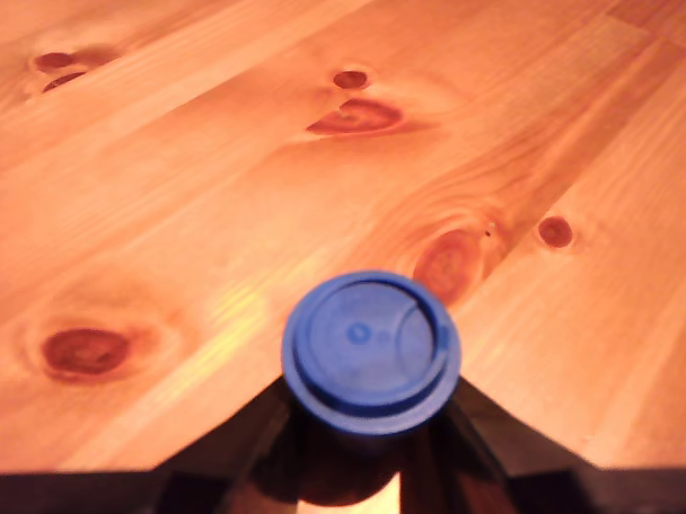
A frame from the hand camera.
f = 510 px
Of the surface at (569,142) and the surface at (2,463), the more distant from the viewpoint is the surface at (569,142).
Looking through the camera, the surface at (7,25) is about 24.0 cm away.
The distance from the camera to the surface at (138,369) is 13.7 cm.
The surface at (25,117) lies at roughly 20.0 cm from the camera.
